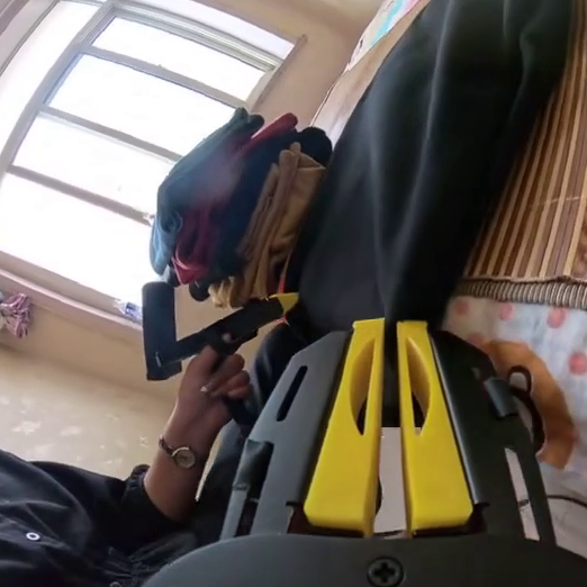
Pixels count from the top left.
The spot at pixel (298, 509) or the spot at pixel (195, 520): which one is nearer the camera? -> spot at pixel (298, 509)
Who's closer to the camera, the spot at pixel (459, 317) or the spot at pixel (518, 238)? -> spot at pixel (518, 238)
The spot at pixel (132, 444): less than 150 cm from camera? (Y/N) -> Y
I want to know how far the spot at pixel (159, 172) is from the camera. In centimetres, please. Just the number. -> 160.1
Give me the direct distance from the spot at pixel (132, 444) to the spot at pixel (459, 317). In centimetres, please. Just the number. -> 132.4
